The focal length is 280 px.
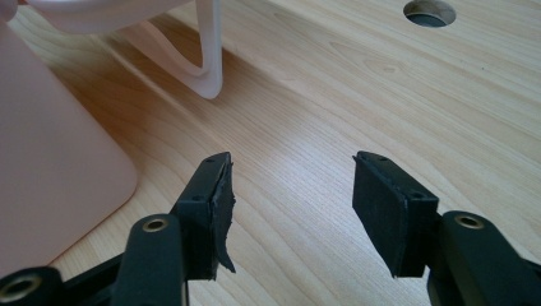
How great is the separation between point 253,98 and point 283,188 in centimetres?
8.6

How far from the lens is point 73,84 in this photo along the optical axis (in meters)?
0.261

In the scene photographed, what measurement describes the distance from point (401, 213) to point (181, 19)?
0.312 meters

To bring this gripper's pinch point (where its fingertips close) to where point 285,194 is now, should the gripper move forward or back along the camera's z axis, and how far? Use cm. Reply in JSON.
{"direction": "forward", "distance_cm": 7.5}

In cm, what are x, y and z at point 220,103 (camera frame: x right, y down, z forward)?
(-4.1, -4.2, 23.4)

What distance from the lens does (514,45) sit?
0.800ft

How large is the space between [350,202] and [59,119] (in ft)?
0.549

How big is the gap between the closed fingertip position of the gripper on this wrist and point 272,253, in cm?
7.6

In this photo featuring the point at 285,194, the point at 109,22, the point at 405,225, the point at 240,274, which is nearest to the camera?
the point at 405,225

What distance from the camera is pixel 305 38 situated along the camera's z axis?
27.0cm

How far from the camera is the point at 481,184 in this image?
0.590ft

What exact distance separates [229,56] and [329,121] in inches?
4.71

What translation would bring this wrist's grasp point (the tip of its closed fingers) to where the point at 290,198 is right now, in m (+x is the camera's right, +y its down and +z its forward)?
(0.005, 0.021, 0.073)

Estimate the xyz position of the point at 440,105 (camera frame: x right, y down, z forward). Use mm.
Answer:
(134, -38, 216)

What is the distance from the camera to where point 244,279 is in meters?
0.161

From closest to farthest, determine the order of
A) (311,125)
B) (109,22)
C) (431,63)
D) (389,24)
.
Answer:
1. (109,22)
2. (311,125)
3. (431,63)
4. (389,24)

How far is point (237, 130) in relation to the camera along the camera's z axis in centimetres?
21.8

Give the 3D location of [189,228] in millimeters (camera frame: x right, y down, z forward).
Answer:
(-21, 20, 72)

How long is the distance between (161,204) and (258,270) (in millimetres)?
80

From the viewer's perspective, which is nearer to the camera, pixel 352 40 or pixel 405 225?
pixel 405 225

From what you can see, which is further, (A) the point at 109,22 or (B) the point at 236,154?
(B) the point at 236,154

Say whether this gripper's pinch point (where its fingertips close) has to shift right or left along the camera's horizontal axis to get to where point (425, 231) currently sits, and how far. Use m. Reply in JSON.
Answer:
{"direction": "right", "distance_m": 0.032}

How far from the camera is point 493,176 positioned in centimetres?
18.2

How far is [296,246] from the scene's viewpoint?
169 millimetres

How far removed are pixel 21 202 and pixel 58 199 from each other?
16 mm

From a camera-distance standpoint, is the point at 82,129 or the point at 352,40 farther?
the point at 352,40

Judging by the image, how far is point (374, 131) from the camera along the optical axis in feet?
0.680
